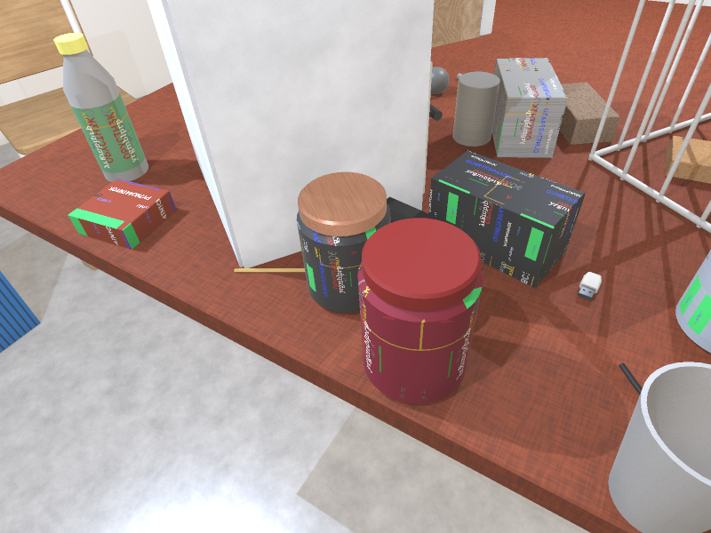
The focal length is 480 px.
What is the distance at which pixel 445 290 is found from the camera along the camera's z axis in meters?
0.292

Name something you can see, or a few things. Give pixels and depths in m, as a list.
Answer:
- box (123, 213): 0.526 m
- cylinder (475, 108): 0.608 m
- jar (339, 234): 0.378 m
- ball (439, 80): 0.737 m

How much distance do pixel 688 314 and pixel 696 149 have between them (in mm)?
284

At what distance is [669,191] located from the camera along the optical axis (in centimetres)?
55.4

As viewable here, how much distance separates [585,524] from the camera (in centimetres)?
32.6

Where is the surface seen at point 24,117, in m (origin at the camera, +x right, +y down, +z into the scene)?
(-1.185, -0.533, 1.726)

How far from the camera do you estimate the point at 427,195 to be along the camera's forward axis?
57.0cm

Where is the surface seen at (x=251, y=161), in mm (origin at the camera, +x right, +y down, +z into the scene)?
(-91, -92, 420)

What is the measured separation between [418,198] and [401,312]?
25.6 cm

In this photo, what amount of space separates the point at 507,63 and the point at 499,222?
312 mm

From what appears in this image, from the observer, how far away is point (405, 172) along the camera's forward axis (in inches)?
19.77

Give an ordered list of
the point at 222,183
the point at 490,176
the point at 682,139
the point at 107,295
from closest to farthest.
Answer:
the point at 222,183 < the point at 490,176 < the point at 682,139 < the point at 107,295

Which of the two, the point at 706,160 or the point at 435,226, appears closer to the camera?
the point at 435,226

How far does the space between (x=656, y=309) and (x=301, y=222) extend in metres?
0.323

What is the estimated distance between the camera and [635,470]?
0.276m

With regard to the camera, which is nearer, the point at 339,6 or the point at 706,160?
the point at 339,6

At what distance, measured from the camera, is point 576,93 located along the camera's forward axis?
664 millimetres

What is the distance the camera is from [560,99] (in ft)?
1.846
